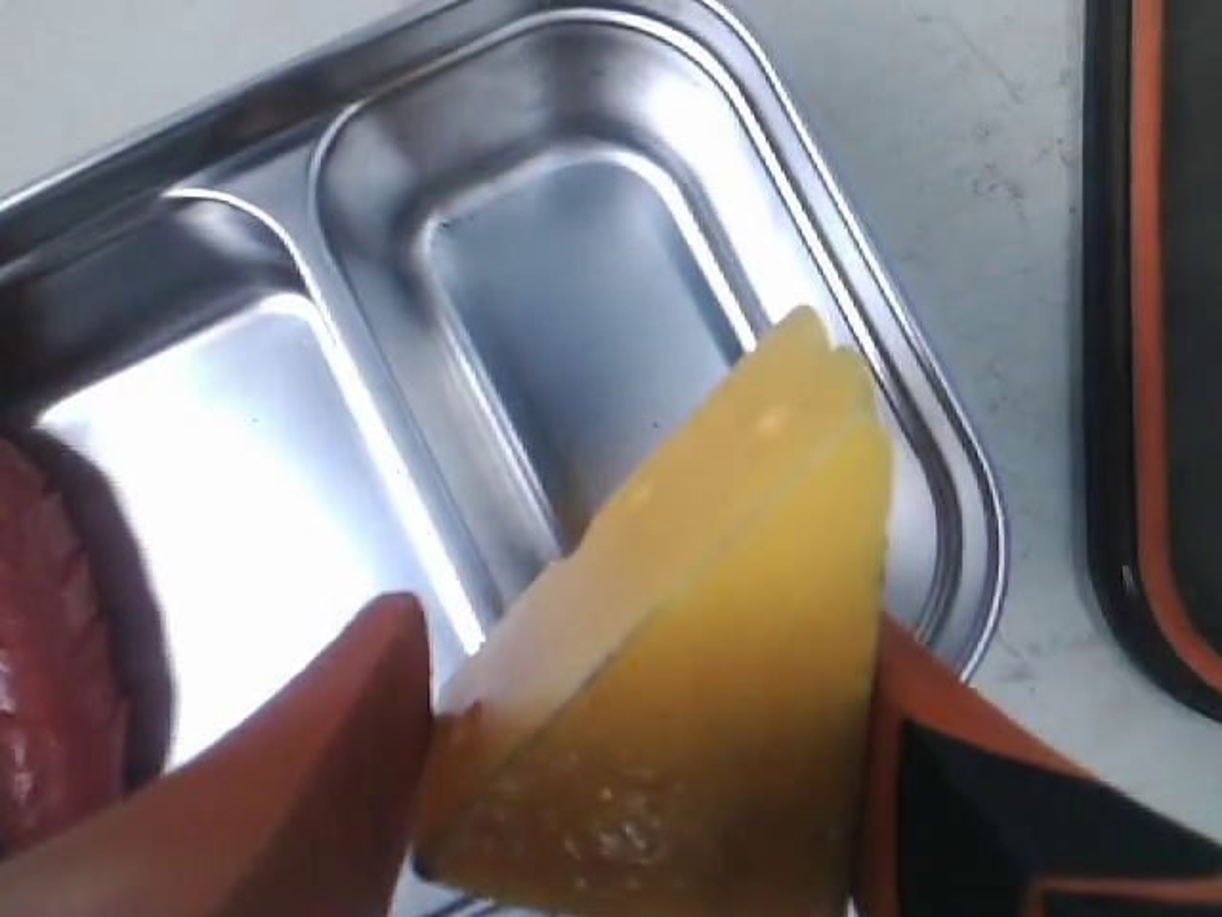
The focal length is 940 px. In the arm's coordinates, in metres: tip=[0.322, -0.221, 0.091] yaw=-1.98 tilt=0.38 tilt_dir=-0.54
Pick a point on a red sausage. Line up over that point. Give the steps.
Red sausage: pixel (44, 650)
Going straight down, the gripper lands at: (621, 666)
Gap right in the picture ≈ -0.113 m
Gap up in the picture ≈ -0.014 m
Picture right, in the arm's axes = (cos(yaw), sin(yaw)) = (cos(-1.98), sin(-1.98)) = (-0.398, -0.917)
Picture up, in the arm's axes = (-sin(yaw), cos(yaw)) = (0.917, -0.398)
Move = gap right × picture right + gap up × picture up = -0.113 × (-0.398, -0.917) + (-0.014) × (0.917, -0.398) = (0.032, 0.109) m
Goal = tip + move = (0.322, -0.221) + (0.032, 0.109) = (0.354, -0.112) m
Distance to move = √(0.032² + 0.109²) = 0.114 m
Already lined up (within 0.02 m)? 0.114 ≥ 0.02, so no
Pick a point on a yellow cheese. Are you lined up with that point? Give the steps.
Yellow cheese: pixel (695, 669)
Going straight down, the gripper lands at: (621, 666)
Gap right in the picture ≈ 0.006 m
Gap up in the picture ≈ 0.007 m
Picture right, in the arm's axes = (cos(yaw), sin(yaw)) = (cos(-1.98), sin(-1.98)) = (-0.398, -0.917)
Picture up, in the arm's axes = (-sin(yaw), cos(yaw)) = (0.917, -0.398)
Move = gap right × picture right + gap up × picture up = 0.006 × (-0.398, -0.917) + 0.007 × (0.917, -0.398) = (0.004, -0.008) m
Goal = tip + move = (0.322, -0.221) + (0.004, -0.008) = (0.326, -0.229) m
Distance to move = √(0.004² + (-0.008)²) = 0.009 m
Lined up (within 0.02 m)? 0.009 < 0.02, so yes
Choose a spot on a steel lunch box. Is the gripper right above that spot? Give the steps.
Steel lunch box: pixel (948, 503)
Going straight down, the gripper lands at: (621, 666)
Gap right in the picture ≈ 0.060 m
Gap up in the picture ≈ 0.018 m
Picture right, in the arm's axes = (cos(yaw), sin(yaw)) = (cos(-1.98), sin(-1.98)) = (-0.398, -0.917)
Picture up, in the arm's axes = (-sin(yaw), cos(yaw)) = (0.917, -0.398)
Move = gap right × picture right + gap up × picture up = 0.060 × (-0.398, -0.917) + 0.018 × (0.917, -0.398) = (-0.007, -0.062) m
Goal = tip + move = (0.322, -0.221) + (-0.007, -0.062) = (0.315, -0.283) m
Distance to move = √((-0.007)² + (-0.062)²) = 0.062 m
Lined up (within 0.02 m)? 0.062 ≥ 0.02, so no
